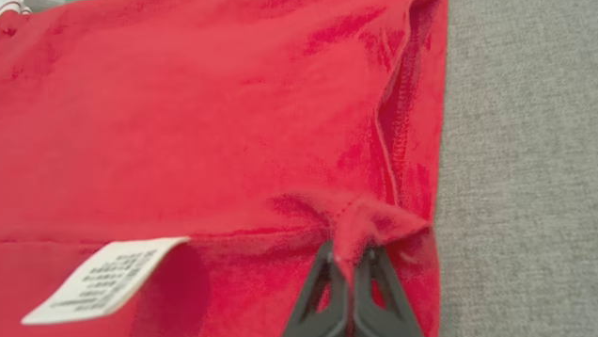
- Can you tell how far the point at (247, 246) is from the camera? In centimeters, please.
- 14.4 cm.
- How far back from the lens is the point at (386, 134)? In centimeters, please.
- 16.0 cm.
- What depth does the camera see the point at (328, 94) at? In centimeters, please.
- 18.2 cm.
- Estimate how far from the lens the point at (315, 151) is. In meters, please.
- 0.166 m.
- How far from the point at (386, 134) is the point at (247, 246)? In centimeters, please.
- 6.1 cm.
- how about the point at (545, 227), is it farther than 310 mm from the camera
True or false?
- False.
